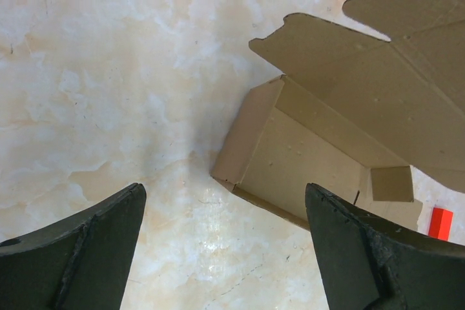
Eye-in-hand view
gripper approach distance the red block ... 10 centimeters
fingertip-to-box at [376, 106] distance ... 13 centimeters
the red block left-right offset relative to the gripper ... right 30 centimeters
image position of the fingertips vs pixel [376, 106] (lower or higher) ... lower
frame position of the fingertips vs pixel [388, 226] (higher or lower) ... higher
